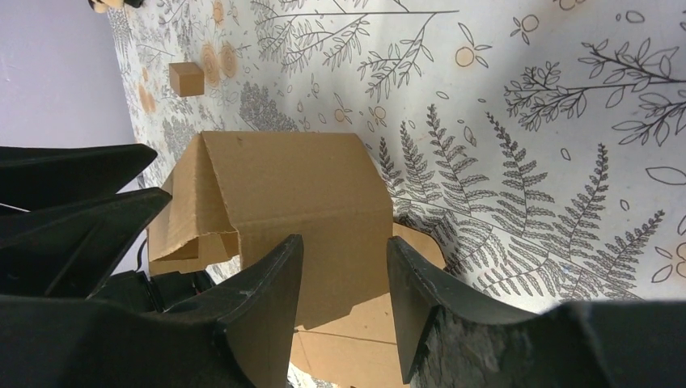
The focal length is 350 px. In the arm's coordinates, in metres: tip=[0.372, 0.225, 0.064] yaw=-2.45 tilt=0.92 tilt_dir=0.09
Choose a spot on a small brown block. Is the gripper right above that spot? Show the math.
Small brown block: pixel (187, 76)
Where the gripper would land: (427, 202)
Offset right in the picture ≈ -0.271 m
Offset up in the picture ≈ 0.053 m
Picture right, in the arm's axes = (cos(yaw), sin(yaw)) = (cos(-2.45), sin(-2.45)) = (-0.770, -0.638)
Picture up, in the arm's axes = (-sin(yaw), cos(yaw)) = (0.638, -0.770)
Move = offset right × picture right + offset up × picture up = -0.271 × (-0.770, -0.638) + 0.053 × (0.638, -0.770) = (0.242, 0.132) m
Target = tip + move = (0.372, 0.225) + (0.242, 0.132) = (0.614, 0.357) m
Length of the move = √(0.242² + 0.132²) = 0.276 m
Lined up (within 0.02 m)? 0.276 ≥ 0.02, so no
